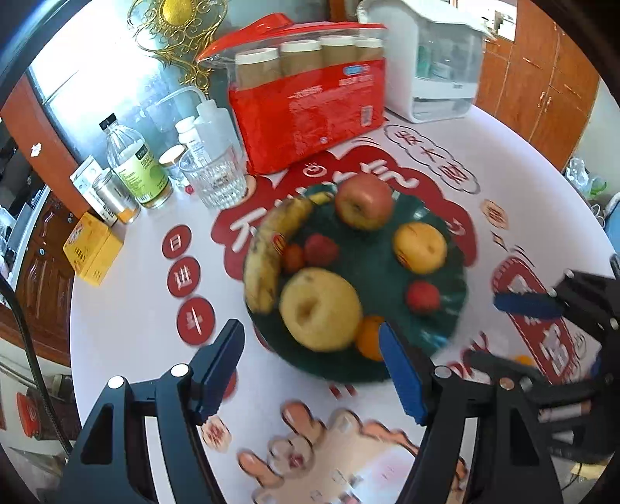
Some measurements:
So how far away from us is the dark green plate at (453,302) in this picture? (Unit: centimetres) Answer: approximately 20.9 cm
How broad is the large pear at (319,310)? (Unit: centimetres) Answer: approximately 7.3 cm
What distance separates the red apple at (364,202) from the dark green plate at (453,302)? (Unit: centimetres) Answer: approximately 14.1 cm
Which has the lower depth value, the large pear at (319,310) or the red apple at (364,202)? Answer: the large pear
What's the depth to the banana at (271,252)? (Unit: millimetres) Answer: approximately 231 mm
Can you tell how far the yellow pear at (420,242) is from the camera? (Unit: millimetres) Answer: approximately 211 mm
